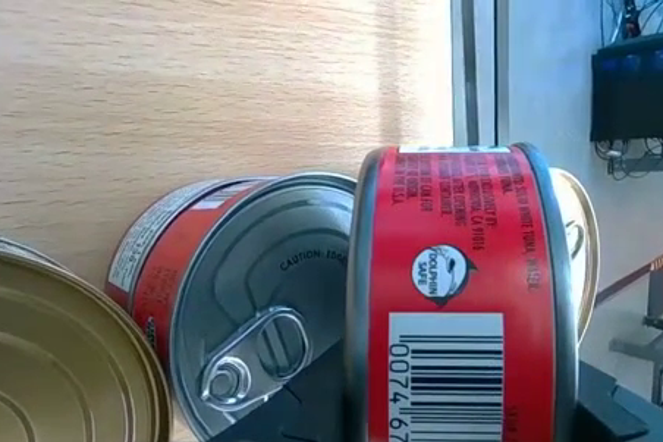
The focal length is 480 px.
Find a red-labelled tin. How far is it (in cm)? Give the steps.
Location: (462, 339)
Edge pixels: (348, 340), (575, 335)
Span in pixels = sqrt((575 - 348)^2 + (340 - 335)^2) = 227 px
Real span: about 3.5 cm
Distance = focal length * real span / span in pixels = 480 * 3.5 / 227 = 7.4 cm
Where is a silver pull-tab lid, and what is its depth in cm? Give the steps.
Location: (236, 381)
Edge pixels: (206, 403), (303, 320)
Span in pixels = sqrt((303 - 206)^2 + (403 - 320)^2) = 128 px
Real span: about 3.1 cm
Distance = focal length * real span / span in pixels = 480 * 3.1 / 128 = 11.6 cm
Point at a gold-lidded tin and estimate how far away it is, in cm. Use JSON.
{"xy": [41, 376], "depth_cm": 9.6}
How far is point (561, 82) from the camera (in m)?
2.179
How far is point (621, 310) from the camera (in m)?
2.823
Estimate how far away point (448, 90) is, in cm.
25.4
